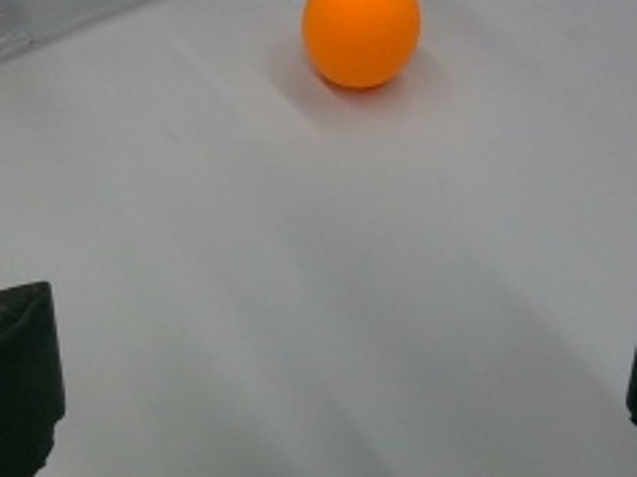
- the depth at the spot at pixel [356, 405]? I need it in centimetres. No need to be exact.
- 15 centimeters
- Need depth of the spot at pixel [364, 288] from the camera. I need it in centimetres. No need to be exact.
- 17 centimeters
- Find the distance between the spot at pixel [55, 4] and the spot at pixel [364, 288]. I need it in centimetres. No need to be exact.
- 17 centimeters
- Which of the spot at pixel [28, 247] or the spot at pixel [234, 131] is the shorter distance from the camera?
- the spot at pixel [28, 247]
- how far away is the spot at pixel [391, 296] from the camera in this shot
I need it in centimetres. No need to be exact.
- 17 centimeters
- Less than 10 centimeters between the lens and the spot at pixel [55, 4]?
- no
